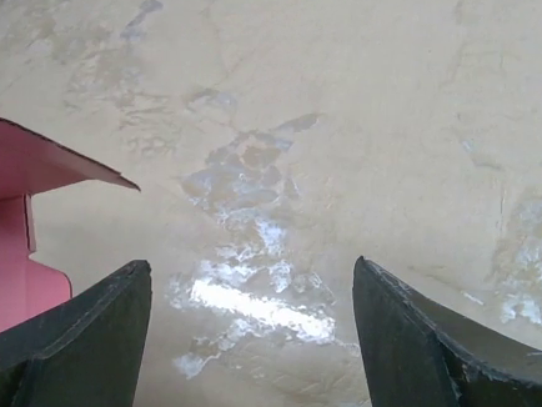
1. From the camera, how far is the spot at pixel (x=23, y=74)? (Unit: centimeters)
53 centimetres.
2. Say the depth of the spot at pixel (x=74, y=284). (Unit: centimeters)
37 centimetres.
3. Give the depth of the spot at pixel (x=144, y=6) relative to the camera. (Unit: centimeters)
50 centimetres.
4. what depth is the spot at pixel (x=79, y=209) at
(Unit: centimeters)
41 centimetres.
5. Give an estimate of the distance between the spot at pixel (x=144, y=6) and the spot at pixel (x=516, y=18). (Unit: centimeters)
35 centimetres.
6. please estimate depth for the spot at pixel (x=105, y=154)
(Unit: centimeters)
43 centimetres.
